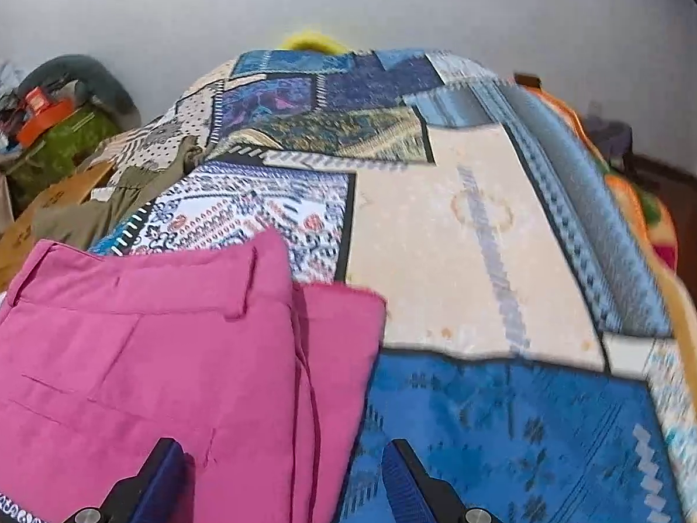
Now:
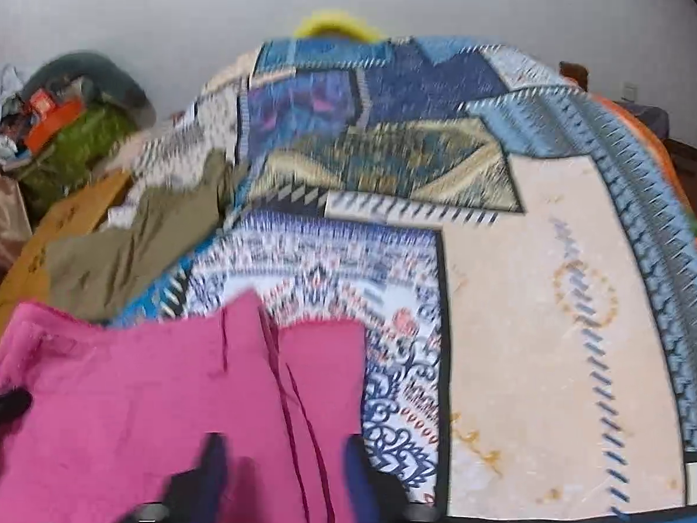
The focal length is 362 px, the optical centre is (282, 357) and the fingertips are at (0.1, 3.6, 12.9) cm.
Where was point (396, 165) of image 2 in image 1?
[327, 134]
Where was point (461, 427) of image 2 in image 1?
[354, 283]
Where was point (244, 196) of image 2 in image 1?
[205, 160]
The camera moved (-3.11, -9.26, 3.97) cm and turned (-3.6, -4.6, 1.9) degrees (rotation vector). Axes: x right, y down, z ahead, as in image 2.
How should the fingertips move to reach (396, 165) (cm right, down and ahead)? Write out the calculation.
In image 1: (327, 134)
Lens distortion: too large to triangulate
Depth ≈ 26.5 cm
Right of the camera ≈ 9.7 cm
Down from the camera ≈ -16.3 cm
Offset = (right, down, depth) - fingertips = (9.7, -16.3, 26.5) - (0.1, 3.6, 12.9) = (9.6, -19.9, 13.6) cm
Between the fingers? no
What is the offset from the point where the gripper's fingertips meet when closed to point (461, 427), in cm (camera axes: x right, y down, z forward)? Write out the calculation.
In image 1: (354, 283)
Lens distortion: significant, but it mostly cancels in the depth
Corrected for the turn = (354, 283) rotated by (3.6, 4.6, -1.9) degrees = (383, 254)
Disparity in y = 254 - 427 = -173 px
Pixels from centre = 254 - 357 = -103 px
Depth = (focal length × move down - pixels from centre × move ahead) / disparity = (362 × (-9.26) - (-103) × 3.97) / (-173) = (-3352.12 - (-408.91)) / (-173) = -2943.21 / (-173) = 17.0 cm
Right of the camera ≈ 9.4 cm
Down from the camera ≈ 3.6 cm
Offset = (right, down, depth) - fingertips = (9.4, 3.6, 17.0) - (0.1, 3.6, 12.9) = (9.3, 0.0, 4.1) cm
Between the fingers? no
